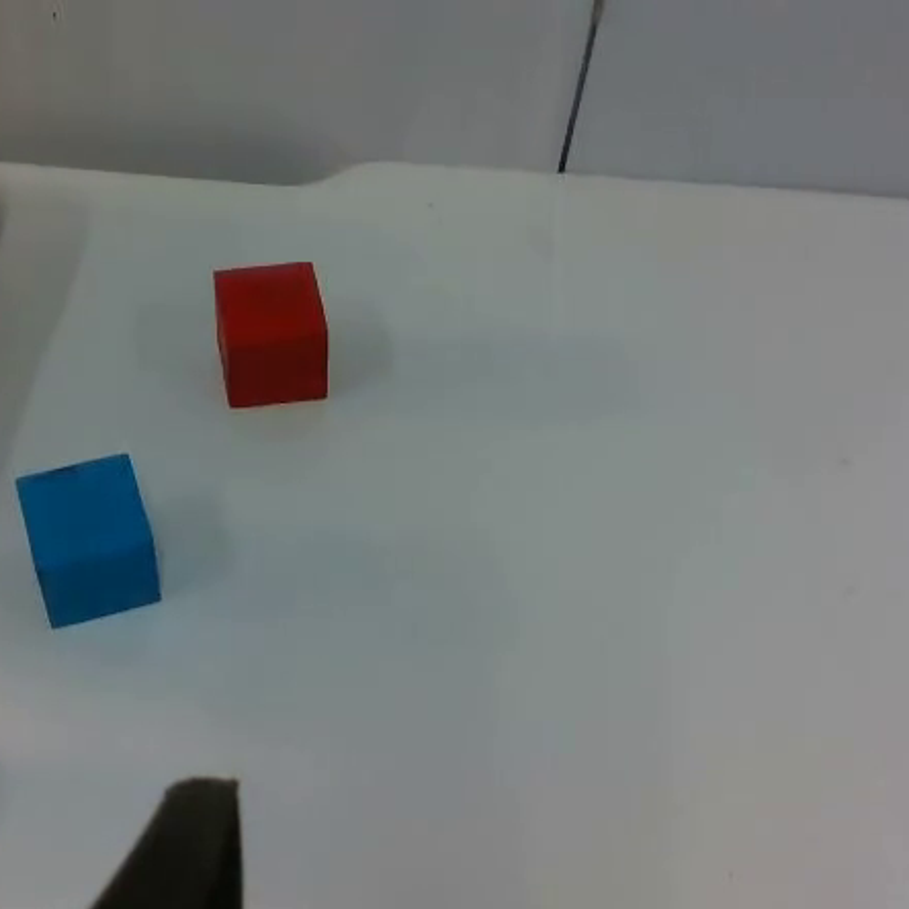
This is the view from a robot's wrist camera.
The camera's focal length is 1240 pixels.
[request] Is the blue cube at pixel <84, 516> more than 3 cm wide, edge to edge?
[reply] yes
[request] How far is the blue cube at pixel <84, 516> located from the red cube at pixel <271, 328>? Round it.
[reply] 13 cm
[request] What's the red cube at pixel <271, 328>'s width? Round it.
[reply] 5 cm
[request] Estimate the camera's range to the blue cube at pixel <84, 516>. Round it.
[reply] 52 cm
